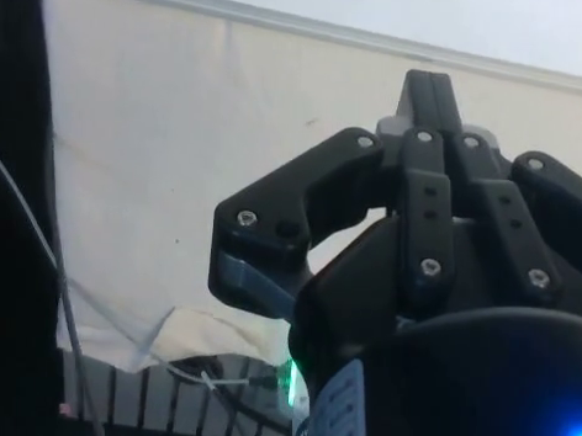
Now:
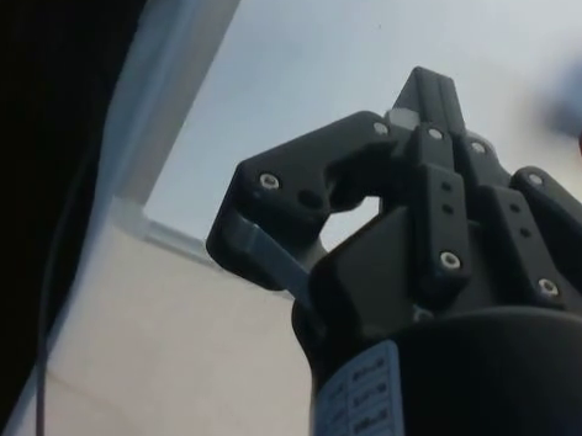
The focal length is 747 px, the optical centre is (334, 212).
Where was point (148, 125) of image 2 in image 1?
out of view
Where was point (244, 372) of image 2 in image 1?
[191, 117]
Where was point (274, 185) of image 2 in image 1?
moved
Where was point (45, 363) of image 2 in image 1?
[51, 151]
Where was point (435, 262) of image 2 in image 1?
moved
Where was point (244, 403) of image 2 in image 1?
[203, 149]
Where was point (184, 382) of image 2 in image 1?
[152, 139]
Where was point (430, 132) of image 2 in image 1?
moved
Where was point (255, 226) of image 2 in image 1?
moved
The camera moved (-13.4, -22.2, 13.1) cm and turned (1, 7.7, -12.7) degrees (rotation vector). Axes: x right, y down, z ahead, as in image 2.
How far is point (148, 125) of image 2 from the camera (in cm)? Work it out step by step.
Match in image 1: out of view, so can't triangulate
Depth by eye ≈ 37.6 cm
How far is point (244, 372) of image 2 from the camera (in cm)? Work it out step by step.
Match in image 1: (191, 117)
Lens distortion: small
Corrected for the turn = (191, 117) rotated by (-1, -7.7, 12.7) degrees = (109, 86)
Parallax in y = 86 - 372 = -286 px
Pixels from centre = 86 - 212 = -126 px
Depth = (focal length · move down - pixels from centre · move ahead) / parallax = (747 · (-22.2) - (-126) · 13.1) / (-286) = (-16583.4 - (-1650.6)) / (-286) = -14932.8 / (-286) = 52.2 cm
